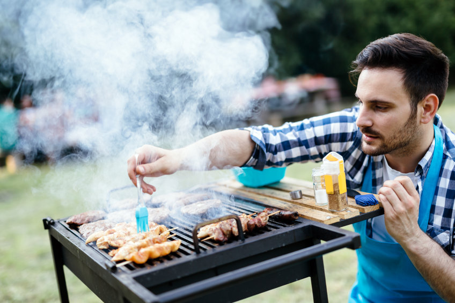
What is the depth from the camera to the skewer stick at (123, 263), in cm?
162.9
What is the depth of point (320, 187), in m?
2.191
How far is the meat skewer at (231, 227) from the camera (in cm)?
189.5
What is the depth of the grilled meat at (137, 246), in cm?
176.2
